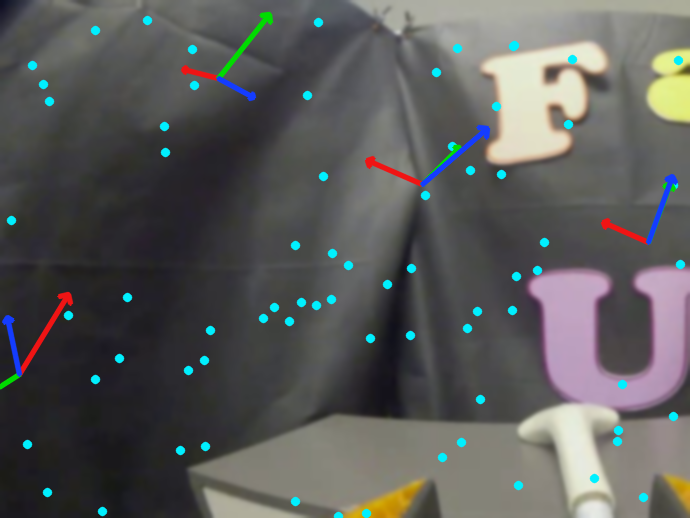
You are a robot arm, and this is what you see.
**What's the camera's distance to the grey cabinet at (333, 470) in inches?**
13.9 inches

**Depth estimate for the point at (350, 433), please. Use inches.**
19.4 inches

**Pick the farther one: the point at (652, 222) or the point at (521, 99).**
The point at (521, 99)

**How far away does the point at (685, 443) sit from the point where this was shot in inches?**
10.9 inches

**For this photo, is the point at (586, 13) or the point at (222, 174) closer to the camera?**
The point at (222, 174)

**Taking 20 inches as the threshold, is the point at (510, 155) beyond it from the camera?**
Yep

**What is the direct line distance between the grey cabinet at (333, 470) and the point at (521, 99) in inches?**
32.7 inches

